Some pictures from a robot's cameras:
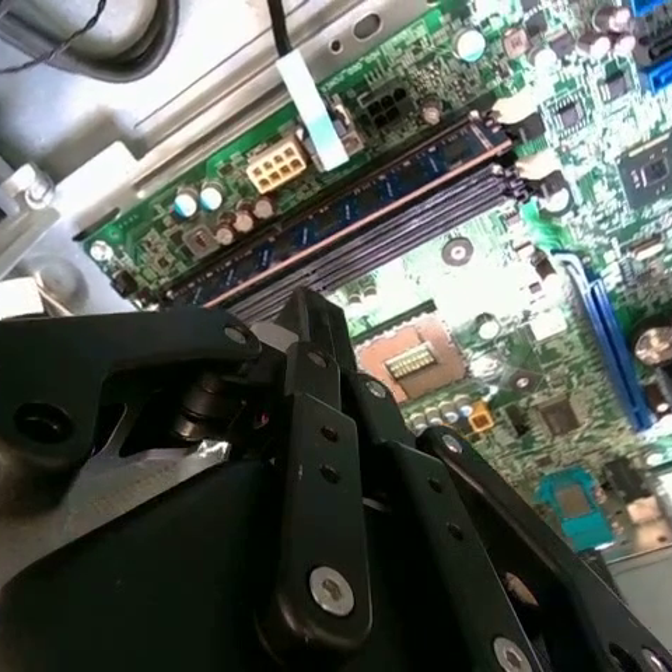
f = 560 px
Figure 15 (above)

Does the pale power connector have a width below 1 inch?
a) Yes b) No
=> a) Yes
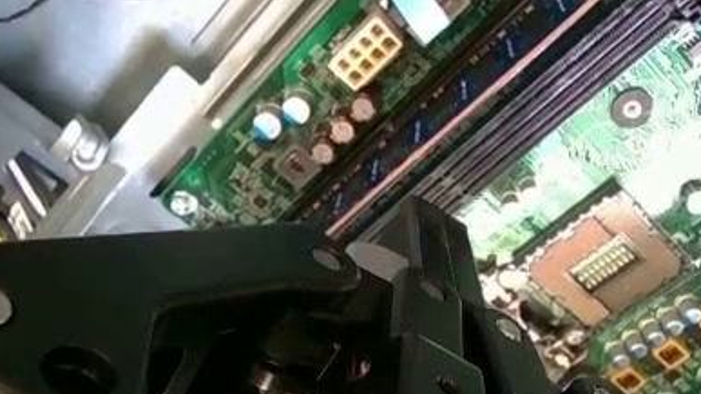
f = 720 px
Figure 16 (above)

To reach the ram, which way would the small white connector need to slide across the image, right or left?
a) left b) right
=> b) right
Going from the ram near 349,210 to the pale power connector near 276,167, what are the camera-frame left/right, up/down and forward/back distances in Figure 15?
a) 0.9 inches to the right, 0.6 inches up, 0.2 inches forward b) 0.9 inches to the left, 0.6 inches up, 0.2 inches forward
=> b) 0.9 inches to the left, 0.6 inches up, 0.2 inches forward
